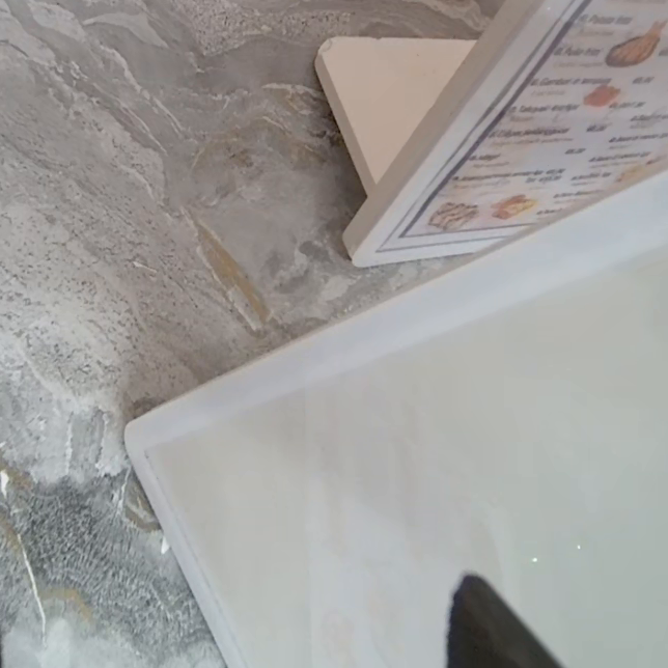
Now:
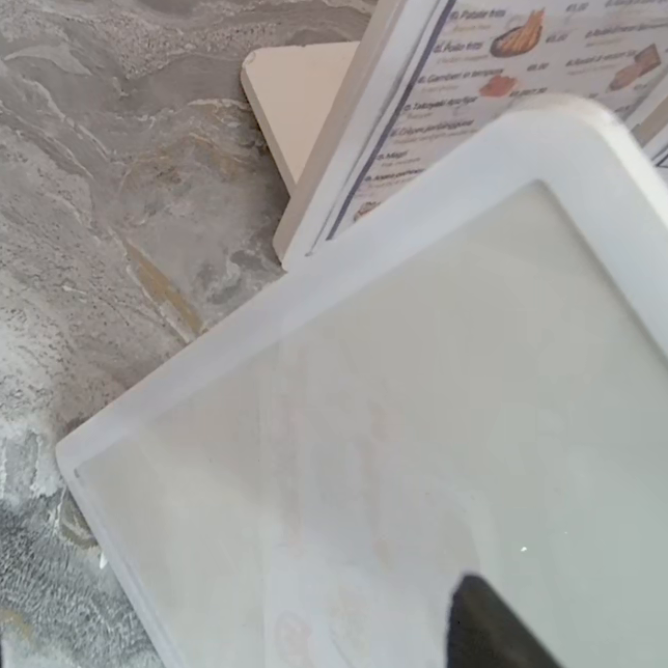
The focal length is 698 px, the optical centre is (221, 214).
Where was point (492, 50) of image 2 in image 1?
[607, 58]
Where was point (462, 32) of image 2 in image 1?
[584, 37]
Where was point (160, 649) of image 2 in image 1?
[218, 640]
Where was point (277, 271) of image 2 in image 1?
[345, 265]
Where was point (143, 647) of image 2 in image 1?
[202, 637]
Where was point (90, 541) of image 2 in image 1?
[153, 525]
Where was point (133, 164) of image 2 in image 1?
[206, 143]
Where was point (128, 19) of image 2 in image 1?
out of view
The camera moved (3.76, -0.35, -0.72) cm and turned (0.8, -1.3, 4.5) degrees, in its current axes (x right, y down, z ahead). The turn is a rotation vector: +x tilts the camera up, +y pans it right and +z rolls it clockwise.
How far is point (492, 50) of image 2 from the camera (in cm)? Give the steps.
In image 1: (607, 58)
Lens distortion: small, but non-square pixels can throw off triangulation
Depth: about 23.9 cm
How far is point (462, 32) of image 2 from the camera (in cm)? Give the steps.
In image 1: (584, 37)
Lens distortion: small, but non-square pixels can throw off triangulation
Depth: about 22.6 cm
